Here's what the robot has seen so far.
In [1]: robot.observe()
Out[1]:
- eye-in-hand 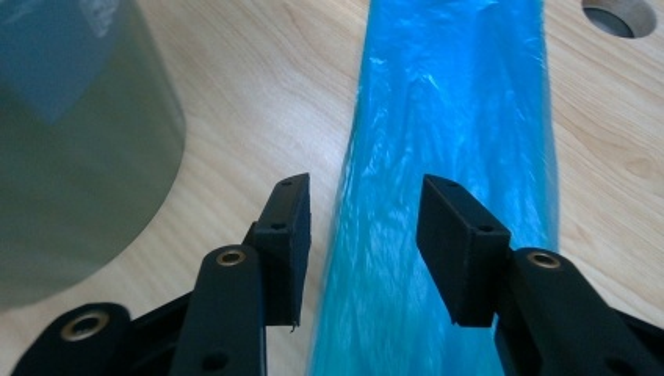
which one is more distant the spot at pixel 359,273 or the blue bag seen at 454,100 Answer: the blue bag seen at 454,100
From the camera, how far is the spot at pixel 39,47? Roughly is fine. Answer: 8cm
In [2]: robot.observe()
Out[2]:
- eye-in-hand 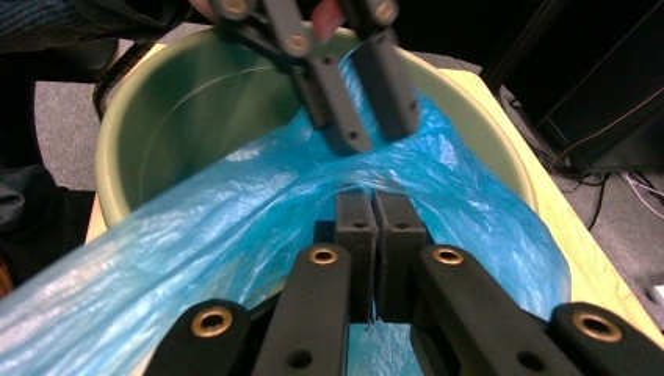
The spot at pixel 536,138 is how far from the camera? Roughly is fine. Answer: 154cm
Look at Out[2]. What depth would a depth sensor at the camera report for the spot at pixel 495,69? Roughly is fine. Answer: 146cm
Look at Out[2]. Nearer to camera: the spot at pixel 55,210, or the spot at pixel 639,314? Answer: the spot at pixel 55,210
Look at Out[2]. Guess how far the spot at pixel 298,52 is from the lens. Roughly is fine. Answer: 12cm
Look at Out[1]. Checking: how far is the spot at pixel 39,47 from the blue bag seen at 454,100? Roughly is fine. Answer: 18cm
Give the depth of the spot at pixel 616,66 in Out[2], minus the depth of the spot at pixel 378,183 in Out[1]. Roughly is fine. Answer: 100cm
